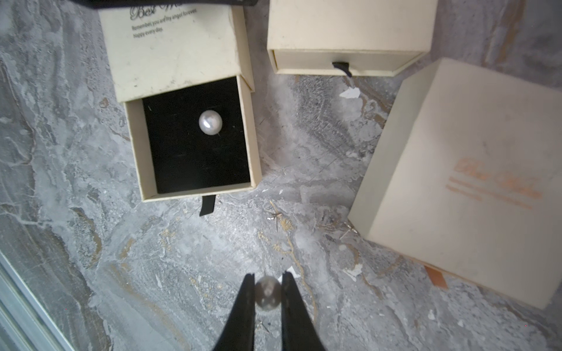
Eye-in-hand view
What is the distance between the camera and the cream jewelry box at (x=173, y=51)?
11.0 centimeters
the camera and the spot at pixel (x=332, y=113) more than 20 centimeters apart?
no
Looking at this photo, what's the depth of the spot at pixel (x=474, y=278)?
10.1 centimeters
In terms of distance to the camera, which is greater: the spot at pixel (x=212, y=130) or the spot at pixel (x=279, y=290)?
the spot at pixel (x=212, y=130)
camera to the spot at pixel (x=405, y=101) distance pls
11.3 centimeters
Less than 30 centimeters from the camera: is that where the spot at pixel (x=333, y=161) is?
yes
How far is the cream jewelry box at (x=173, y=51) located from the spot at pixel (x=405, y=101)?
13.5 centimeters
